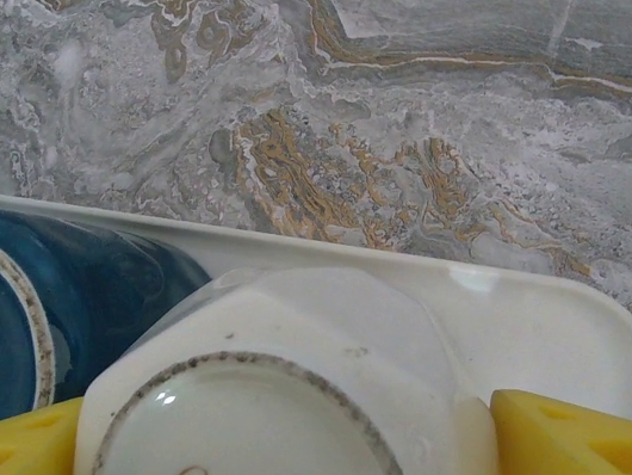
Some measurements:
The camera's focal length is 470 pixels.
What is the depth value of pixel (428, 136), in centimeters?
18.2cm
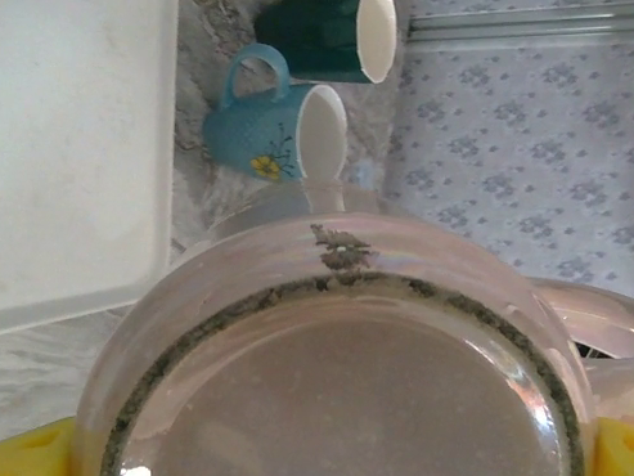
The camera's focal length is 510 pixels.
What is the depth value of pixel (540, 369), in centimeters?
6.9cm
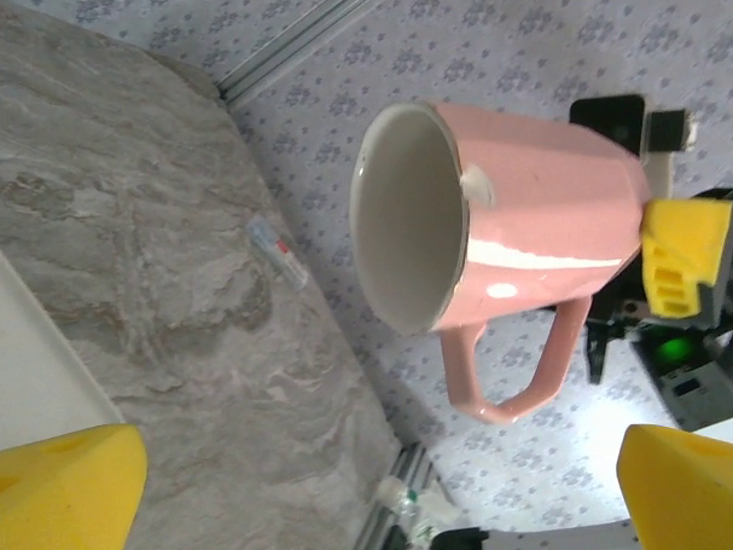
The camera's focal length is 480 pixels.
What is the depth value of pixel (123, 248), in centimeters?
47.7cm
